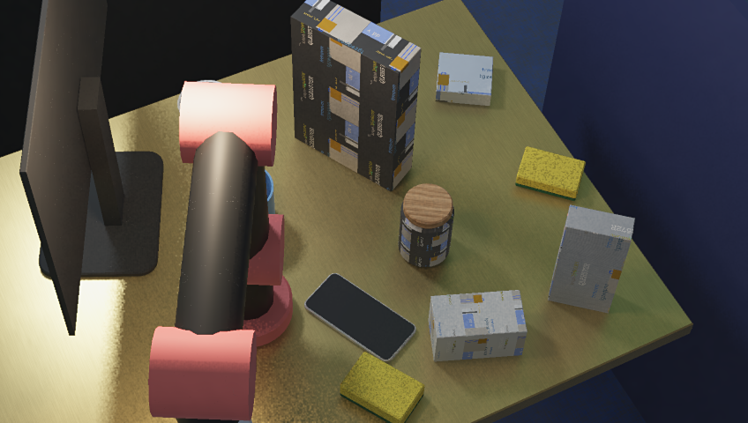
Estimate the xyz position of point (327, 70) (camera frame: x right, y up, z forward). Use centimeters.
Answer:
(-6.5, 19.9, 198.5)

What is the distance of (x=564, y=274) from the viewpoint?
1953 mm

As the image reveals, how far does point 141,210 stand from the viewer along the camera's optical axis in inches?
81.68

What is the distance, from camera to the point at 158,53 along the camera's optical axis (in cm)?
255.8

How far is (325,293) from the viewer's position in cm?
200.3

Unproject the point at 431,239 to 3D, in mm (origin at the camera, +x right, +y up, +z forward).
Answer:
(81, -39, 1977)

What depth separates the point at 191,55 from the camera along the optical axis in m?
2.607

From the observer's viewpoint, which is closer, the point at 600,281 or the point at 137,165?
the point at 600,281

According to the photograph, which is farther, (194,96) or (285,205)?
(285,205)

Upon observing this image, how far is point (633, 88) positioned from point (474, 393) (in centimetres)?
73.1

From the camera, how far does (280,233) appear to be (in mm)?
1823

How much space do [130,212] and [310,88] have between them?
1.053 feet

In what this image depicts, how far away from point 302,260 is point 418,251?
0.171 metres

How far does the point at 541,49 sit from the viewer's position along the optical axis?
11.288ft

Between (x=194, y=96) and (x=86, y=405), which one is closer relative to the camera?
(x=194, y=96)

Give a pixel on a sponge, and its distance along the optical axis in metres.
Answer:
(382, 389), 1.894 metres

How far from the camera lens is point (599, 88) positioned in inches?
99.41

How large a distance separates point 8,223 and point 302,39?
1.692 ft
